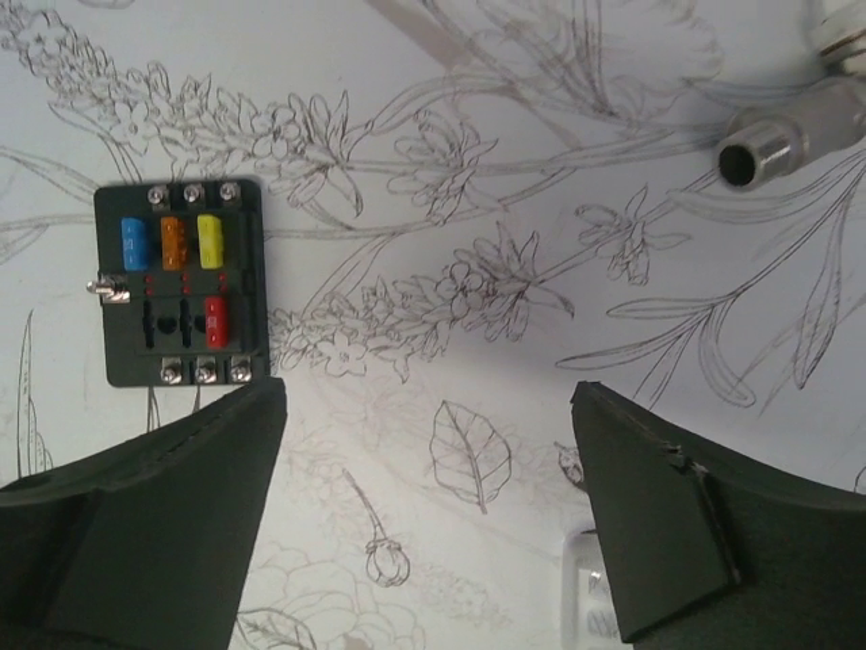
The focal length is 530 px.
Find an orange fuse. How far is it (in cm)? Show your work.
Pixel: (172, 226)
Edges: (173, 217), (173, 270)
Size in pixels = 270 - 217 = 53 px
Real size ≈ 2.0 cm
Distance = focal length * real size / size in pixels = 530 * 2.0 / 53 = 20.0 cm
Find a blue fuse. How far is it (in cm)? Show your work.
Pixel: (133, 229)
Edges: (134, 219), (137, 270)
Size in pixels = sqrt((137 - 134)^2 + (270 - 219)^2) = 51 px
Real size ≈ 1.9 cm
Distance = focal length * real size / size in pixels = 530 * 1.9 / 51 = 19.7 cm
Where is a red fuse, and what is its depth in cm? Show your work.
Pixel: (214, 305)
Edges: (216, 297), (216, 348)
Size in pixels = 348 - 297 = 51 px
Real size ≈ 1.9 cm
Distance = focal length * real size / size in pixels = 530 * 1.9 / 51 = 19.7 cm
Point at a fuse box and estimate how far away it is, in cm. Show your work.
Pixel: (179, 285)
Edges: (172, 183), (181, 384)
Size in pixels = sqrt((181 - 172)^2 + (384 - 183)^2) = 201 px
Real size ≈ 8.4 cm
Distance = focal length * real size / size in pixels = 530 * 8.4 / 201 = 22.1 cm
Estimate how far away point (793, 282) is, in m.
0.21
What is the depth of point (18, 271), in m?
0.23
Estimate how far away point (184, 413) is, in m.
0.23
